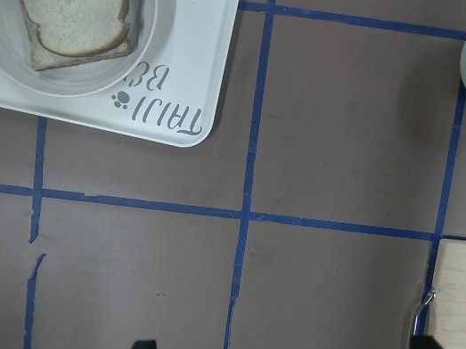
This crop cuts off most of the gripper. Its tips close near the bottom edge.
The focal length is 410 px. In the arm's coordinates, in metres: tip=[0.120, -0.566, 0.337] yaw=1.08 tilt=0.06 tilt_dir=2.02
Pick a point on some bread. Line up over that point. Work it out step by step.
Bread: pixel (77, 19)
Going straight down, the gripper lands at: (251, 227)
Gap right in the image ≈ -0.182 m
Gap up in the image ≈ 0.235 m
Image right, in the arm's axes = (cos(yaw), sin(yaw)) = (cos(1.08), sin(1.08)) = (0.471, 0.882)
Image up, in the arm's axes = (-sin(yaw), cos(yaw)) = (-0.882, 0.471)
Move = gap right × image right + gap up × image up = -0.182 × (0.471, 0.882) + 0.235 × (-0.882, 0.471) = (-0.293, -0.050) m
Target = tip + move = (0.120, -0.566) + (-0.293, -0.050) = (-0.173, -0.616) m
Distance to move = √((-0.293)² + (-0.050)²) = 0.297 m
Already lined up (within 0.02 m)? 0.297 ≥ 0.02, so no
